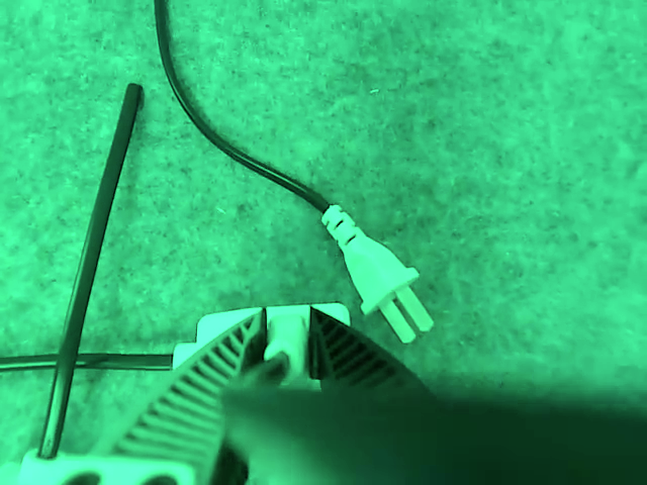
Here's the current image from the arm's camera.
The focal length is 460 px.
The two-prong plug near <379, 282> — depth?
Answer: 15.0 centimeters
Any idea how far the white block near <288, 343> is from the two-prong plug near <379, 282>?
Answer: 4.5 centimeters
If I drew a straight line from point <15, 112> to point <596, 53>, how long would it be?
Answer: 21.8 centimeters
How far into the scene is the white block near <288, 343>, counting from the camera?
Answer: 11.8 centimeters
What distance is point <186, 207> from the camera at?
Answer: 16.3 centimeters
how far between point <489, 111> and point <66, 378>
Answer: 17.4 centimeters
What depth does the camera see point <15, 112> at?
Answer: 16.1 centimeters
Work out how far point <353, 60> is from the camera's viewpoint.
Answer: 17.2 centimeters
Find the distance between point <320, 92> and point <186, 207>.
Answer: 6.5 centimeters
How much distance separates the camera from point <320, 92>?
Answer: 17.0 centimeters
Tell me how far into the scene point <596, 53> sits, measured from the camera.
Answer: 17.9 centimeters
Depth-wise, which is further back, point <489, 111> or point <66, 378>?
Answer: Point <489, 111>
